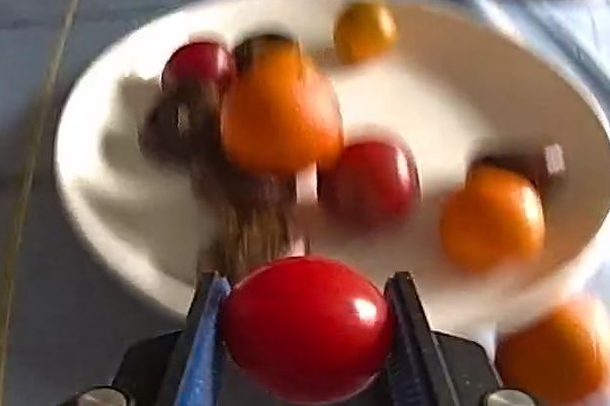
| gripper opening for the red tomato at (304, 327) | 0.030 m |
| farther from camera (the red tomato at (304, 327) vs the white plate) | the white plate |
